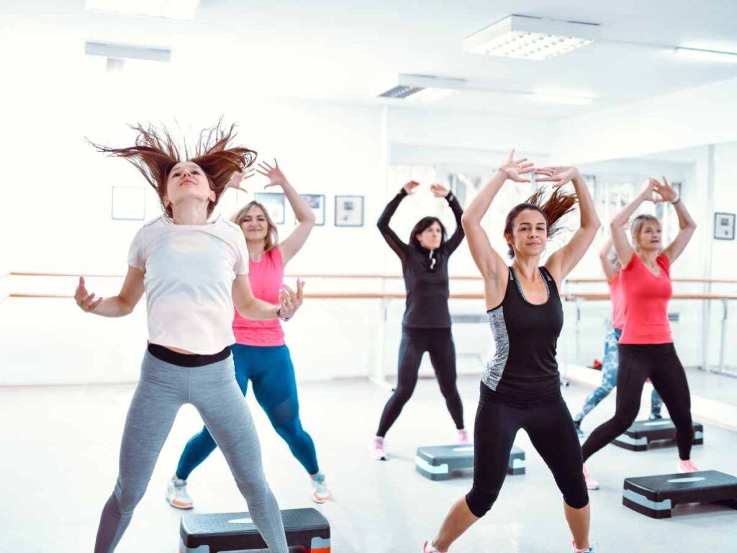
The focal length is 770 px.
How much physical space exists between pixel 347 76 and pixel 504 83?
128cm

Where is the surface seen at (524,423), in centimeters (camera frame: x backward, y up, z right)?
(-266, -50, 54)

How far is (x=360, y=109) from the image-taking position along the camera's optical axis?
746cm

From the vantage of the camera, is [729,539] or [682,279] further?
[682,279]

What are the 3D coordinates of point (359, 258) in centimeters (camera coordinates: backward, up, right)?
(-750, 17, -9)

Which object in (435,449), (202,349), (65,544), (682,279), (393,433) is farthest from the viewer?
(682,279)

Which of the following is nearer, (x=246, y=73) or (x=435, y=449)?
(x=435, y=449)

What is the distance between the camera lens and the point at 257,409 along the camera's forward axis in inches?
238

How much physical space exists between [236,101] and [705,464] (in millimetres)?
4847

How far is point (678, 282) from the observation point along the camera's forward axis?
262 inches

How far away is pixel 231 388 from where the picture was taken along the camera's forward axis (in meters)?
2.44

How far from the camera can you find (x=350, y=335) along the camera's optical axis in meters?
7.55

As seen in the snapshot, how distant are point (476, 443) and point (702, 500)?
173 centimetres

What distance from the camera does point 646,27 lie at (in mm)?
4523

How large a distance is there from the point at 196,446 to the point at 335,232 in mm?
4058

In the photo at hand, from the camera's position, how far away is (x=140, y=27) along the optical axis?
4.77 m

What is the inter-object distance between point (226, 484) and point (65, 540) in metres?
0.99

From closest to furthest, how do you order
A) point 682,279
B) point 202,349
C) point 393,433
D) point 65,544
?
point 202,349, point 65,544, point 393,433, point 682,279

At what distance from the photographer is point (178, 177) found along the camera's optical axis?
2.53 metres

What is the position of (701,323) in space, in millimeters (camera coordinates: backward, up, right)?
(-6348, -387, 2734)

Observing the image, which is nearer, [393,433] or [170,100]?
[393,433]

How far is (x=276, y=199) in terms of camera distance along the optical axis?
724 cm

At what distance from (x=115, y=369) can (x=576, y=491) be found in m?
5.03
